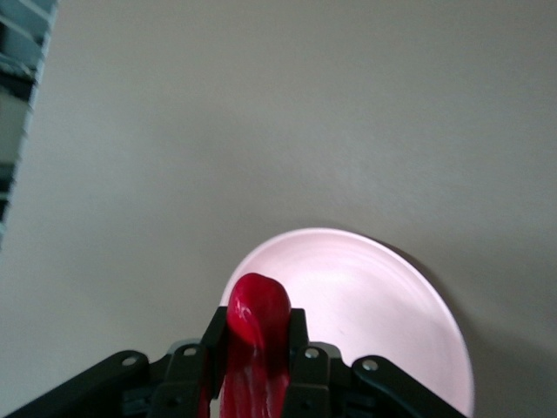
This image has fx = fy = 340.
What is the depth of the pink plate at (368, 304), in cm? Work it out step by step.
Physical span ~ 16.8 cm
Edge pixels: (252, 251), (466, 352)
Span in pixels = sqrt((466 - 252)**2 + (352 - 251)**2) = 237 px
Depth = focal length * physical span / span in pixels = 340 * 16.8 / 237 = 24.1 cm
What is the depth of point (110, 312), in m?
0.408
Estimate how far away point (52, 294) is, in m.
0.468
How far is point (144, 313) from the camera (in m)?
0.382
